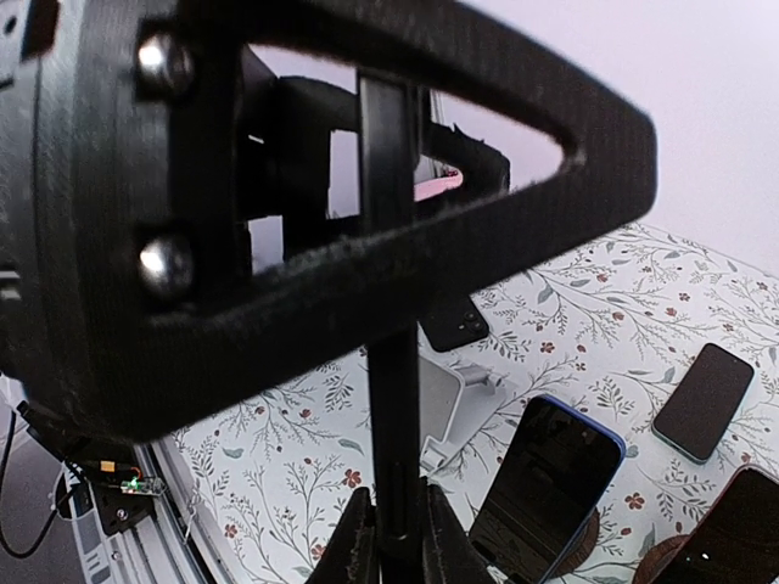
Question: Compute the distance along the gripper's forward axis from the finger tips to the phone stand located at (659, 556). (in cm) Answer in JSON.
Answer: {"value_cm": 5.6}

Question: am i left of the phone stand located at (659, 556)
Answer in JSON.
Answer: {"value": true}

